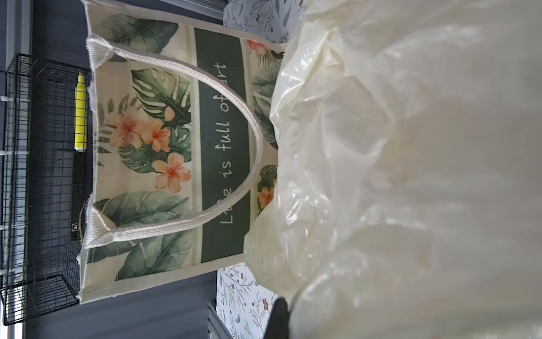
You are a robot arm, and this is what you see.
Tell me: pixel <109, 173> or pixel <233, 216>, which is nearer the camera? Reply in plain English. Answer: Looks like pixel <109, 173>.
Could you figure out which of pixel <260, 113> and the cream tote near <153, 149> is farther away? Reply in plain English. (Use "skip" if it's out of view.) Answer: Probably pixel <260, 113>.
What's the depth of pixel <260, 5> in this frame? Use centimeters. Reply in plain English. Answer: That's 49 cm.
